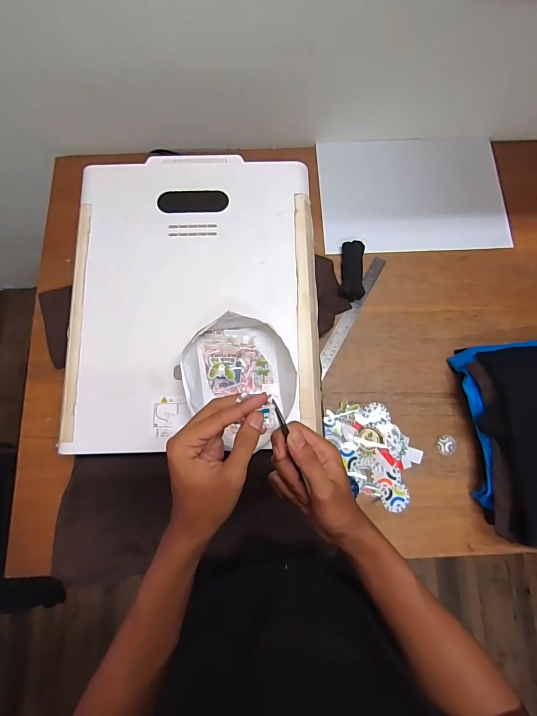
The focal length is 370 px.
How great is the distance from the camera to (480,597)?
1.36 meters

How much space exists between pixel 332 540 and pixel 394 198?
910 millimetres

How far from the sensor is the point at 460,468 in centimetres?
71.2

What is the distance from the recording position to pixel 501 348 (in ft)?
2.31

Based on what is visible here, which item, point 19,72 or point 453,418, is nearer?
point 453,418

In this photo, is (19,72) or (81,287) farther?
(19,72)

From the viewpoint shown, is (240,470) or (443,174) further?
(443,174)

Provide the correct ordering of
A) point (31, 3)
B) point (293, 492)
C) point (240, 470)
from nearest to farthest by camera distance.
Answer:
1. point (240, 470)
2. point (293, 492)
3. point (31, 3)

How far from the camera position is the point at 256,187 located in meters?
0.65

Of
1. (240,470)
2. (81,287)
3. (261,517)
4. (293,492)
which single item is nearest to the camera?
(240,470)

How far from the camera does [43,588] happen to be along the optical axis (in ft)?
3.02

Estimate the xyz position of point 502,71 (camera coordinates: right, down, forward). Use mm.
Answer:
(517, -632, 815)

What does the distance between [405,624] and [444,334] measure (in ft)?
1.85

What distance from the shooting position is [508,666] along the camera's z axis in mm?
1323

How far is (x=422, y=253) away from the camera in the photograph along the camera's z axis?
0.82m

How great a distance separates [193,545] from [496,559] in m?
1.54

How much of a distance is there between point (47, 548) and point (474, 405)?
0.83 meters

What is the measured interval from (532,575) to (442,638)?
4.650ft

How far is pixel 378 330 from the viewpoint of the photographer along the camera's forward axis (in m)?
0.77

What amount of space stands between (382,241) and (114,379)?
2.554 feet

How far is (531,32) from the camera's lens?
2.497 ft

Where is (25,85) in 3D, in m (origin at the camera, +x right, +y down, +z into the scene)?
(-0.978, -1.100, 1.491)

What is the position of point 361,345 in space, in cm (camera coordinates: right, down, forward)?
(19.3, -2.7, 76.4)
